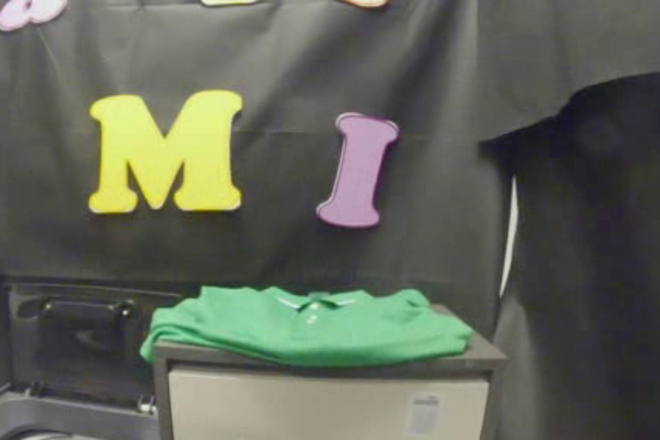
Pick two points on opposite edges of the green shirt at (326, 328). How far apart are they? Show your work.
True span ≈ 37.5 cm
Edges: (150, 325), (474, 331)
Span in pixels = √((474 − 150)² + (331 − 325)²) = 324 px
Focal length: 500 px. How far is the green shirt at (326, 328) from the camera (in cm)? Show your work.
Depth = focal length × true span / span in pixels = 500 × 37.5 / 324 = 57.9 cm
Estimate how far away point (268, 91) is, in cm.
107.3
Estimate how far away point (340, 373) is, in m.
0.518
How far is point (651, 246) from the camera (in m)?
0.656
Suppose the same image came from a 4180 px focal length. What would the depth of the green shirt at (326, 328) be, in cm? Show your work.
Depth = focal length × true span / span in pixels = 4180 × 37.5 / 324 = 483.8 cm
